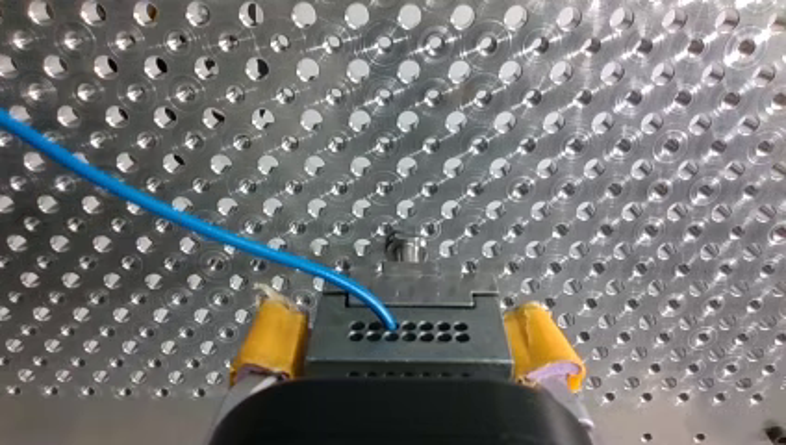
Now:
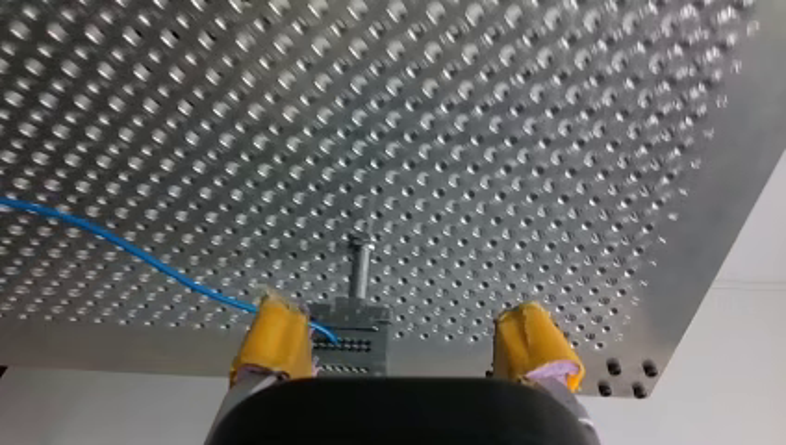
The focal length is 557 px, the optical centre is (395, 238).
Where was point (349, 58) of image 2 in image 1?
out of view
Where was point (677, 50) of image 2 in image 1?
out of view
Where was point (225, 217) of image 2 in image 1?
[200, 204]
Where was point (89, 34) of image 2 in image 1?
out of view
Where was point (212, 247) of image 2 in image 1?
[180, 257]
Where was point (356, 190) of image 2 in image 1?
[400, 146]
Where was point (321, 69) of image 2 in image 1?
out of view
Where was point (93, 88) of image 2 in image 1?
out of view
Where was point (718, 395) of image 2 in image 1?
out of view
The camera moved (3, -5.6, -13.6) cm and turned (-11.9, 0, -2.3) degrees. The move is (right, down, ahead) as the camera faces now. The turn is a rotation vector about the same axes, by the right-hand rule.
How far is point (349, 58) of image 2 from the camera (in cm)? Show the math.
Match in image 1: out of view, so can't triangulate
Estimated depth ~ 30.3 cm
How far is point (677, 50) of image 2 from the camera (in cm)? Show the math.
Match in image 1: out of view, so can't triangulate
Estimated depth ~ 29.4 cm
